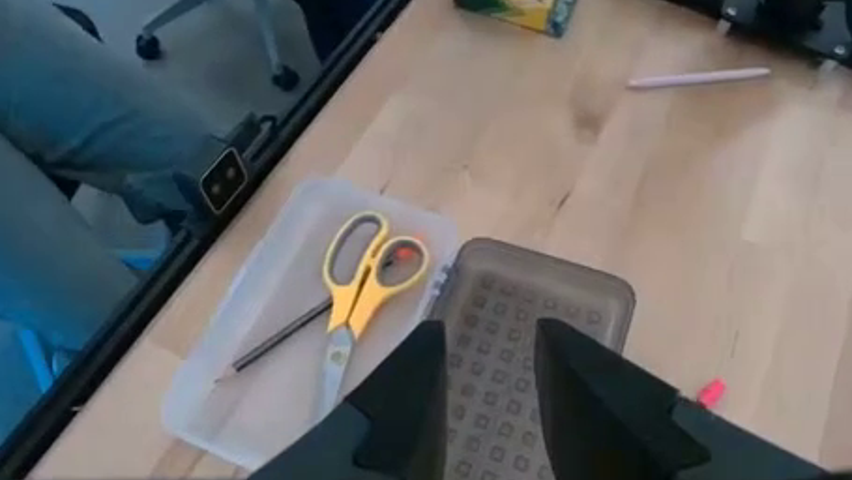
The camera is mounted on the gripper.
If I poke the dark pencil at x=285, y=334 on its right side, will it slide toward the centre of the photo?
no
Knock the scissors at x=358, y=278 into the lid at x=502, y=405: which way does the lid at x=502, y=405 go on camera, left or right?
right
Viewed from the camera, which direction does the dark pencil at x=285, y=334 move if it trades places with the lid at x=502, y=405: left or right?
right
